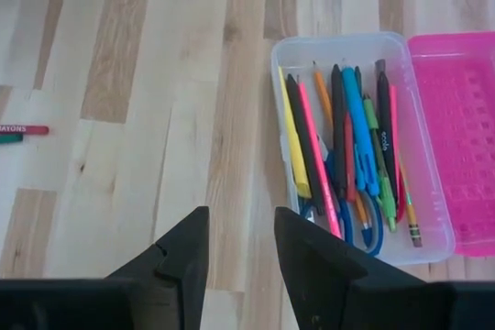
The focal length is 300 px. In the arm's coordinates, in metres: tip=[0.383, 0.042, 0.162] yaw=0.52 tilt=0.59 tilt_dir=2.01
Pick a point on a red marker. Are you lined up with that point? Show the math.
Red marker: at (33, 129)
Spot straight below the gripper: (215, 229)
Offset right in the picture ≈ -0.177 m
Offset up in the picture ≈ 0.095 m
Picture right, in the arm's axes = (cos(yaw), sin(yaw)) = (cos(0.52), sin(0.52)) = (0.868, 0.497)
Picture up, in the arm's axes = (-sin(yaw), cos(yaw)) = (-0.497, 0.868)
Move = offset right × picture right + offset up × picture up = -0.177 × (0.868, 0.497) + 0.095 × (-0.497, 0.868) = (-0.201, -0.006) m
Target = tip + move = (0.383, 0.042) + (-0.201, -0.006) = (0.182, 0.036) m
Distance to move = √((-0.201)² + (-0.006)²) = 0.201 m
Lined up (within 0.02 m)? 0.201 ≥ 0.02, so no
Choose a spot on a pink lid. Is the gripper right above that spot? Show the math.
Pink lid: at (458, 60)
Spot straight below the gripper: (215, 229)
Offset right in the picture ≈ 0.268 m
Offset up in the picture ≈ 0.183 m
Picture right, in the arm's axes = (cos(yaw), sin(yaw)) = (cos(0.52), sin(0.52)) = (0.868, 0.497)
Picture up, in the arm's axes = (-sin(yaw), cos(yaw)) = (-0.497, 0.868)
Move = offset right × picture right + offset up × picture up = 0.268 × (0.868, 0.497) + 0.183 × (-0.497, 0.868) = (0.142, 0.292) m
Target = tip + move = (0.383, 0.042) + (0.142, 0.292) = (0.525, 0.334) m
Distance to move = √(0.142² + 0.292²) = 0.325 m
Lined up (within 0.02 m)? 0.325 ≥ 0.02, so no
